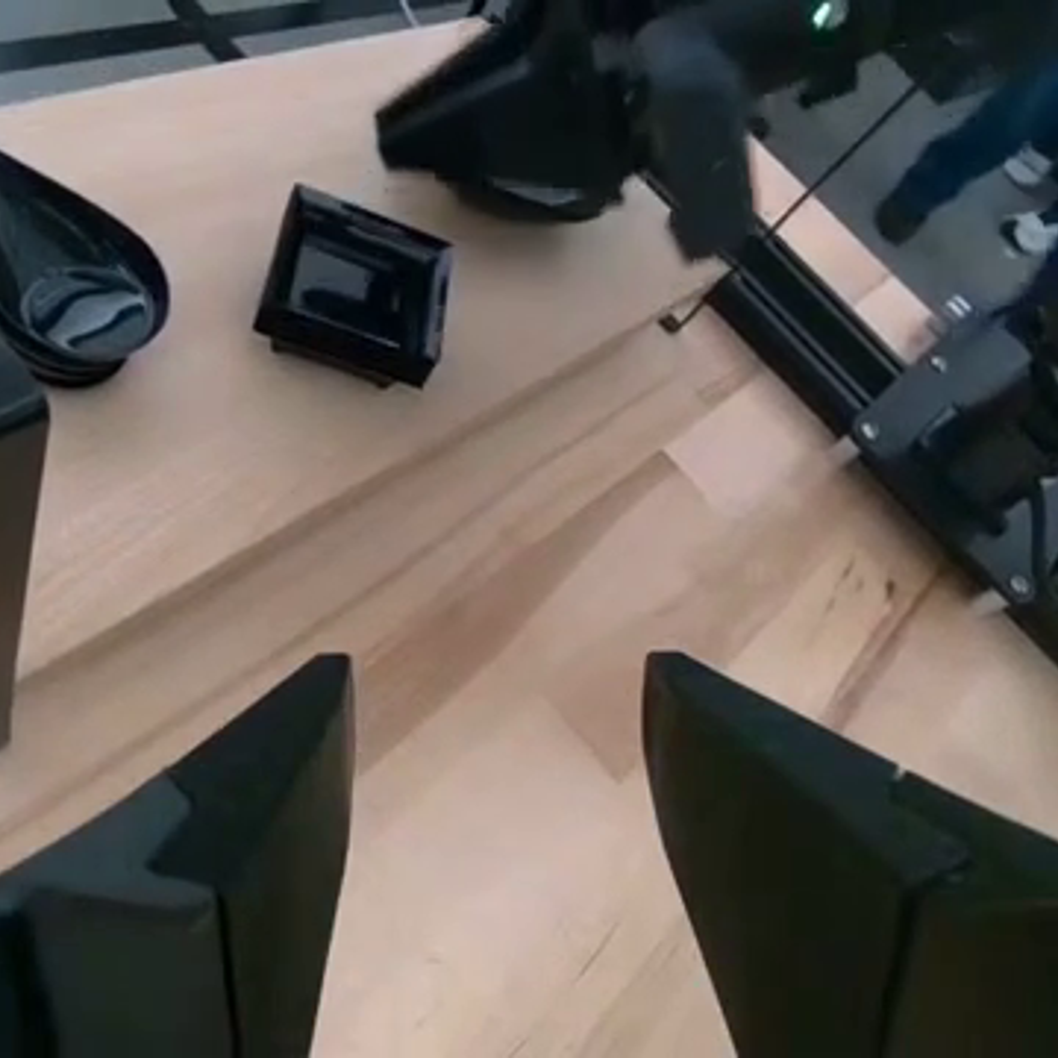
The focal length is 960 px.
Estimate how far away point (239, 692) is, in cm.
32.0
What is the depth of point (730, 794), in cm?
8.3
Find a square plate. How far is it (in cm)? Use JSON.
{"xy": [357, 283], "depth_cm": 34.6}
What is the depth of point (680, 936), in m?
0.338
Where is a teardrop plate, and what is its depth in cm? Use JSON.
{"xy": [54, 248], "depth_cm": 29.8}
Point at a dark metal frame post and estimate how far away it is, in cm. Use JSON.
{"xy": [4, 559], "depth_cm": 17.3}
